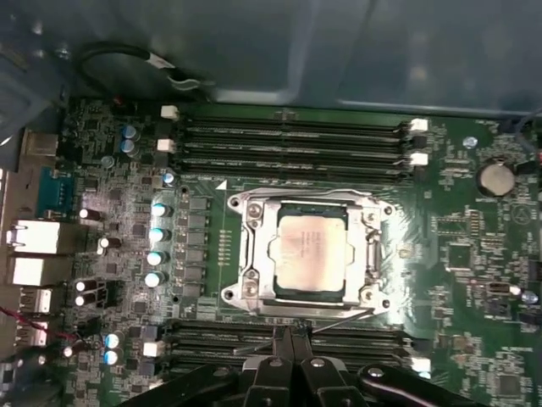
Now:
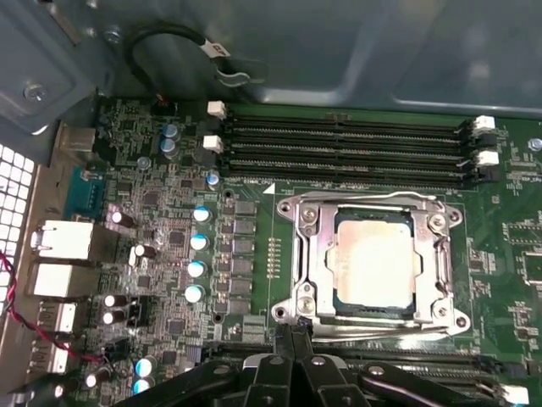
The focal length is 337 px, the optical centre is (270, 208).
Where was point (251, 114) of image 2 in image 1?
[205, 114]
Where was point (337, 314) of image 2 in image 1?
[277, 297]
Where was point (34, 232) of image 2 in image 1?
[8, 231]
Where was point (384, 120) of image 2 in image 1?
[329, 119]
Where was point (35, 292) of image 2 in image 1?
[14, 281]
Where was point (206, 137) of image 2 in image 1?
[159, 141]
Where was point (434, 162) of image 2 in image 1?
[373, 160]
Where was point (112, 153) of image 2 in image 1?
[78, 153]
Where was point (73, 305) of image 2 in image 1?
[48, 291]
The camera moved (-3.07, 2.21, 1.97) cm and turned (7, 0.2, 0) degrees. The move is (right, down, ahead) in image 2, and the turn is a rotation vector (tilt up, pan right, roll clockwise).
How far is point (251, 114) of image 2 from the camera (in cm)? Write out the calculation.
Same point in image 1: (205, 114)
Lens distortion: small
Without the rotation = (205, 114) rotated by (-7, -0.2, 0) degrees = (205, 157)
Shift in x = 205 - 251 = -46 px
Pixels from centre = 205 - 270 = -65 px
Depth = (focal length * move right - pixels from centre * move ahead) / shift = (337 * (-3.07) - (-65) * 1.97) / (-46) = (-1034.59 - (-128.05)) / (-46) = -906.54 / (-46) = 19.7 cm
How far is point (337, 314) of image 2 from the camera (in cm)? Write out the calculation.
Same point in image 1: (277, 297)
Lens distortion: small
Without the rotation = (277, 297) rotated by (-7, -0.2, 0) degrees = (276, 343)
Shift in x = 276 - 337 = -61 px
Pixels from centre = 276 - 270 = 6 px
Depth = (focal length * move right - pixels from centre * move ahead) / shift = (337 * (-3.07) - 6 * 1.97) / (-61) = (-1034.59 - 11.82) / (-61) = -1046.41 / (-61) = 17.2 cm
